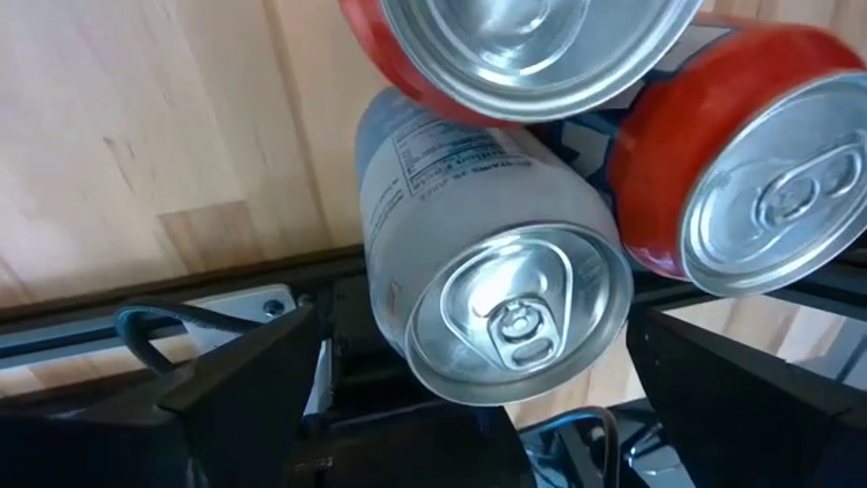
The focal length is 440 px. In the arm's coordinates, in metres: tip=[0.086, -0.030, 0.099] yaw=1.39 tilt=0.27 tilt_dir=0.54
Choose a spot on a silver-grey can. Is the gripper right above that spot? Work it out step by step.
Silver-grey can: pixel (495, 293)
Going straight down, the gripper lands at: (478, 324)
Gap right in the image ≈ 0.000 m
Gap up in the image ≈ 0.016 m
Image right, in the arm's axes = (cos(yaw), sin(yaw)) = (cos(1.39), sin(1.39)) = (0.180, 0.984)
Image up, in the arm's axes = (-sin(yaw), cos(yaw)) = (-0.984, 0.180)
Move = gap right × image right + gap up × image up = 0.000 × (0.180, 0.984) + 0.016 × (-0.984, 0.180) = (-0.016, 0.003) m
New position = tip + move = (0.086, -0.030) + (-0.016, 0.003) = (0.070, -0.027) m
Length of the move = √((-0.016)² + 0.003²) = 0.016 m
Lined up (within 0.02 m)? 0.016 < 0.02, so yes
